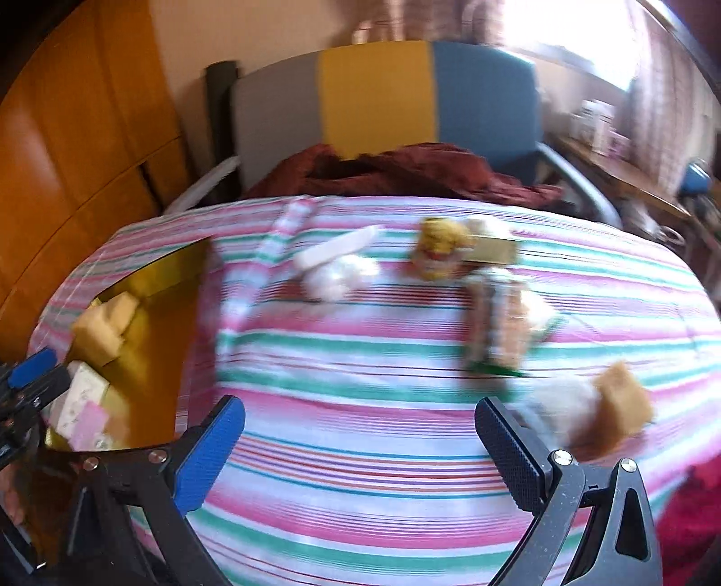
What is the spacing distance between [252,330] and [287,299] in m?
0.052

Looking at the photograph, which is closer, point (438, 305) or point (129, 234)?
point (438, 305)

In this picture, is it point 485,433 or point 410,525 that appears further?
point 410,525

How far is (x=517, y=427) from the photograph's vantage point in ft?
0.264

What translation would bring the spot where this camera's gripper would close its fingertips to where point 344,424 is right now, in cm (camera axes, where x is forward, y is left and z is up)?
(7.5, 1.3, -4.8)

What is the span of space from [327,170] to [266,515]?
0.629m

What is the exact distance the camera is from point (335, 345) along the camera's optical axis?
25.6 centimetres

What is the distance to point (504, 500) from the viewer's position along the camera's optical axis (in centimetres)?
14.8

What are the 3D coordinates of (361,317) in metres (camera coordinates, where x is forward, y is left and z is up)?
(0.275, -0.002, -0.002)

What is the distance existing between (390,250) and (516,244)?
156 millimetres

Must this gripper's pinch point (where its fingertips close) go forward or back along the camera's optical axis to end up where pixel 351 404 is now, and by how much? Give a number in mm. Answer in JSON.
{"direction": "forward", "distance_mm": 87}

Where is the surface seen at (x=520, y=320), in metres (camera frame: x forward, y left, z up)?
(0.219, -0.144, -0.004)

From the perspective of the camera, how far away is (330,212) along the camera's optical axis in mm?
414

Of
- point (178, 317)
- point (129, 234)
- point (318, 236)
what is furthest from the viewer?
point (129, 234)

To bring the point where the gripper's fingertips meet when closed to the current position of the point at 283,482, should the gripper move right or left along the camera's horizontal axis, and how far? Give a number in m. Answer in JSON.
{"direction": "left", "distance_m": 0.058}

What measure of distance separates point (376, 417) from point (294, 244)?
0.265 metres

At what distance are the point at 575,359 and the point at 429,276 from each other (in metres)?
0.184

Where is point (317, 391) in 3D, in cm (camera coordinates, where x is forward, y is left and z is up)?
(22.6, 3.5, -6.3)

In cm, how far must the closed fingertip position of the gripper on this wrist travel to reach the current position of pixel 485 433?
6.0

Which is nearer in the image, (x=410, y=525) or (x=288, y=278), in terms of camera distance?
(x=410, y=525)

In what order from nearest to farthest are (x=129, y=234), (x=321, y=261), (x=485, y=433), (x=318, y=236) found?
(x=485, y=433)
(x=321, y=261)
(x=318, y=236)
(x=129, y=234)

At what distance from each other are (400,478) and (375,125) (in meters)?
0.943

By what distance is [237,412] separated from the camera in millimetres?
101

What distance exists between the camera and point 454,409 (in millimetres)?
204

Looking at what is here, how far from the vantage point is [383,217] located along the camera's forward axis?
15.47 inches

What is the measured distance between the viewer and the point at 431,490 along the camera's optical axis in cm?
16.4

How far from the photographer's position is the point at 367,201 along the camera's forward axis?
430 millimetres
